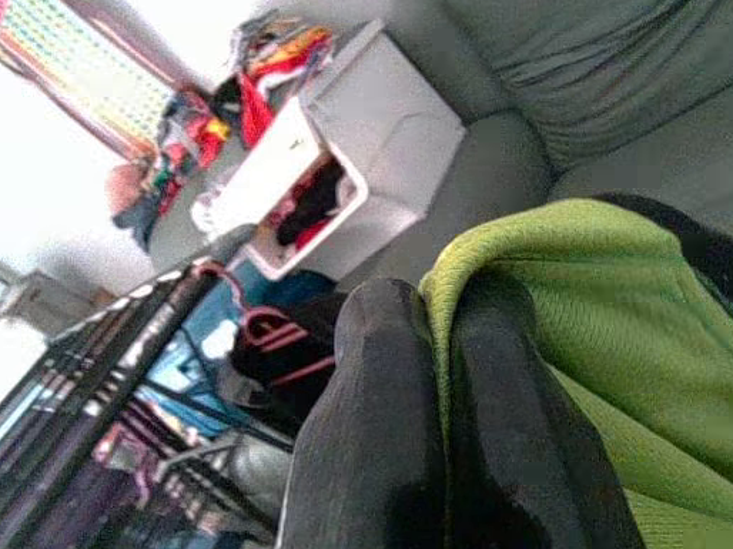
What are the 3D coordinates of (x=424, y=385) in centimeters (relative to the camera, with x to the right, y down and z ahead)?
(0.7, 1.3, 6.6)

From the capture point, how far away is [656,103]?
2.855 feet

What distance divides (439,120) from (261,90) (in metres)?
0.50

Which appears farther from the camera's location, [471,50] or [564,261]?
[471,50]

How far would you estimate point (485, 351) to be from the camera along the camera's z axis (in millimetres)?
70

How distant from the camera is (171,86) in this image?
5.535ft

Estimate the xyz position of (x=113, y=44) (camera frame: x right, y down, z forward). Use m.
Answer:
(-0.705, -0.642, 1.634)

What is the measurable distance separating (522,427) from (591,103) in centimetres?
97.4

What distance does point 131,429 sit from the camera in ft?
3.97

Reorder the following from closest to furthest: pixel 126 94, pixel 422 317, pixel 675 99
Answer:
pixel 422 317
pixel 675 99
pixel 126 94

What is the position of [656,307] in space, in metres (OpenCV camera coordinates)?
(0.057, 0.006, 0.110)

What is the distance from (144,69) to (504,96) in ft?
3.60

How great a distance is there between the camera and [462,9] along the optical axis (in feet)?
3.33

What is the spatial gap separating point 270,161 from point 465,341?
2.909 feet

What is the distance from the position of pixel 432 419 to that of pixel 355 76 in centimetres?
96.9

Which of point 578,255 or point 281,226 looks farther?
point 281,226

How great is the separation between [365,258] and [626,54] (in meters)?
0.54

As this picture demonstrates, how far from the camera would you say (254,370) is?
28.46 inches

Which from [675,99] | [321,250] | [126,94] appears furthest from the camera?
[126,94]

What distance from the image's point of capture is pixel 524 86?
999mm

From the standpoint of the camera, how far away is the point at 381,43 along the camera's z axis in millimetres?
1046

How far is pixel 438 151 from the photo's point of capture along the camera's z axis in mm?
1026

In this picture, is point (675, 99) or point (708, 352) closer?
point (708, 352)
